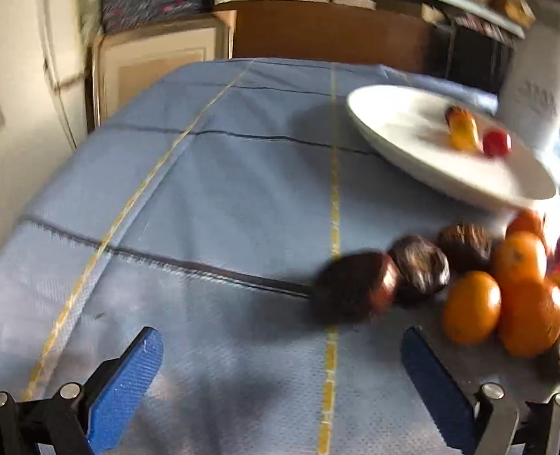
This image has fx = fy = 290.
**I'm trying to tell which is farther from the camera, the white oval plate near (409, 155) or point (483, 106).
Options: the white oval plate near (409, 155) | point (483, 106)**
point (483, 106)

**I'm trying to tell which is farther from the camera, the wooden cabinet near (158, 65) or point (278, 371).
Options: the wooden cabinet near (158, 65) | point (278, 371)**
the wooden cabinet near (158, 65)

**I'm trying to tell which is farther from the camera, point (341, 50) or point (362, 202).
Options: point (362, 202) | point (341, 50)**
point (341, 50)

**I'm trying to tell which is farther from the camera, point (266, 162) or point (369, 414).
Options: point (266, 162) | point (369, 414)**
point (266, 162)

